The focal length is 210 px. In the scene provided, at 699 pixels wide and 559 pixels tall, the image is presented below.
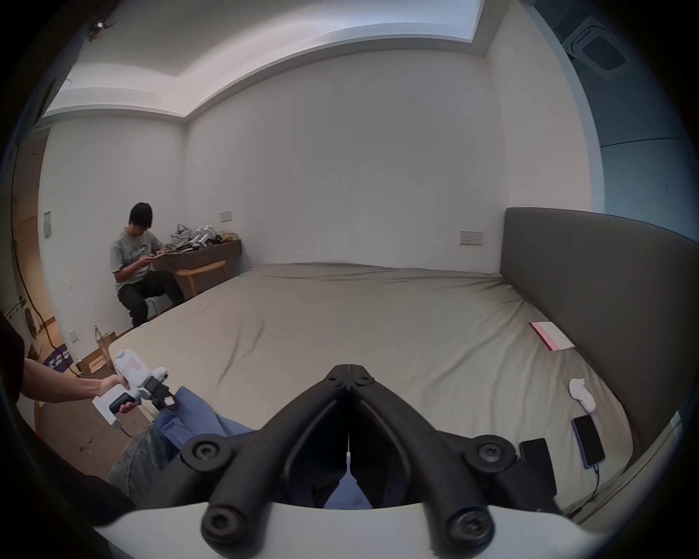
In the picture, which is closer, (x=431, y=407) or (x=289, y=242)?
(x=431, y=407)

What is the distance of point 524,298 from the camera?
89.0cm

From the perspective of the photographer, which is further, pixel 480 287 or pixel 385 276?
pixel 385 276

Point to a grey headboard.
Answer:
[590, 301]

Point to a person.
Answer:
[141,262]

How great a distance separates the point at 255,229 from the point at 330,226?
2.459ft

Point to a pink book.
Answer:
[553, 334]

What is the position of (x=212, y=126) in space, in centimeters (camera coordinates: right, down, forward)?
(-151.2, -169.4, 151.6)

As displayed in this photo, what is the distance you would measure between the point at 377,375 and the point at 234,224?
194.1 cm

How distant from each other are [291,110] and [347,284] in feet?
5.01

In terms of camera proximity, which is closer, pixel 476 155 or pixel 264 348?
pixel 264 348

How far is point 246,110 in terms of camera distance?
1387mm

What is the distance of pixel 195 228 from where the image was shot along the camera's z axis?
197.9 centimetres

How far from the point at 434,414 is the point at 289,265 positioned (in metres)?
1.54

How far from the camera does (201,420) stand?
34.4cm

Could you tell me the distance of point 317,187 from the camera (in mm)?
1485

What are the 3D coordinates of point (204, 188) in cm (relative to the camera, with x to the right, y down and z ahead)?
(-160.8, -101.0, 177.5)

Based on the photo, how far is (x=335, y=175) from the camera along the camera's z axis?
4.657 ft

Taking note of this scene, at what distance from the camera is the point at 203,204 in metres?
1.84

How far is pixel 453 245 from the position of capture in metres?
1.35
